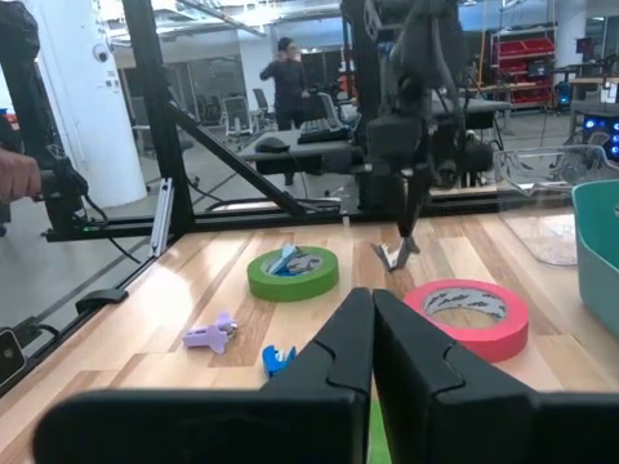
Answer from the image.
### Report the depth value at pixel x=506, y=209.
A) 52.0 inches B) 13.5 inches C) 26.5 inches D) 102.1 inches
C) 26.5 inches

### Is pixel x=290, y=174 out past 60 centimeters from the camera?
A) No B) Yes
B) Yes

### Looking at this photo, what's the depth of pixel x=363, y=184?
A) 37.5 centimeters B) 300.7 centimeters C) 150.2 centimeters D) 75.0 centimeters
D) 75.0 centimeters

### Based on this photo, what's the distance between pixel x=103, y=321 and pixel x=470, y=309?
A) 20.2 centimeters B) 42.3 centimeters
B) 42.3 centimeters

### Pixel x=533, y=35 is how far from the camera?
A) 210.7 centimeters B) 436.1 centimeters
B) 436.1 centimeters

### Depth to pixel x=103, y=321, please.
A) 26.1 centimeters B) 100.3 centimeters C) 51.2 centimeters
C) 51.2 centimeters

